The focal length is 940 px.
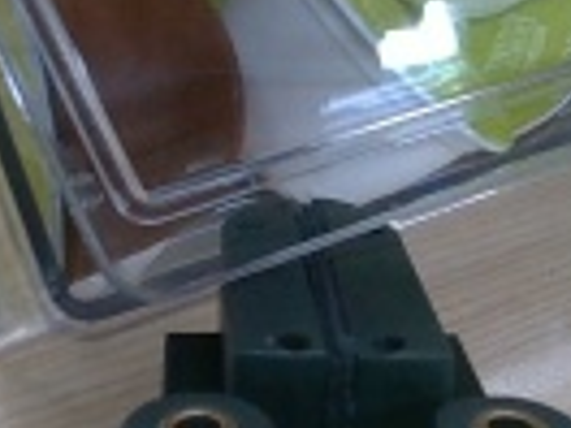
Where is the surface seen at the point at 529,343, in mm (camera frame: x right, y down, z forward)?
(53, 29, 206)

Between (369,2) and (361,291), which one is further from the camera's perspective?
(369,2)

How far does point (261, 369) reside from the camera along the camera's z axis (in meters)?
0.087

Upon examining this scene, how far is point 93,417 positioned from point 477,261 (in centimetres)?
9.6

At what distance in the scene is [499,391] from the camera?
19.7cm

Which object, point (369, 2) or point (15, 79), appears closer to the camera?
point (15, 79)

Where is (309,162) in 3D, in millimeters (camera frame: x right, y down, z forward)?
(3, -6, 119)

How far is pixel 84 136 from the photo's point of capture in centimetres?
10.5

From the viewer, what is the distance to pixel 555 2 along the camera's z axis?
15.3 cm

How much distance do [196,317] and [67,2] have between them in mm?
92

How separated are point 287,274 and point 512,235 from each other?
13.5cm

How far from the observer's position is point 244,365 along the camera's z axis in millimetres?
87

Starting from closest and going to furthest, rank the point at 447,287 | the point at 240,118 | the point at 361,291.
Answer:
the point at 361,291, the point at 240,118, the point at 447,287

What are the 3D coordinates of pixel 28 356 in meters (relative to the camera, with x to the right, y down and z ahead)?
(-0.050, 0.028, 0.178)

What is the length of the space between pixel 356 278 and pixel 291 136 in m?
0.030

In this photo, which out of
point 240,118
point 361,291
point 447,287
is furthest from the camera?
point 447,287

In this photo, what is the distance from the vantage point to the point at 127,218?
0.346 ft

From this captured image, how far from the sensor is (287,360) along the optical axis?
8.6cm

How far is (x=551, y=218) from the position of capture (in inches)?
9.09

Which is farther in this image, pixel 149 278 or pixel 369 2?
pixel 369 2

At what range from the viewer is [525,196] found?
0.767 ft

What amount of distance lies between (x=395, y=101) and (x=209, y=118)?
0.027 metres
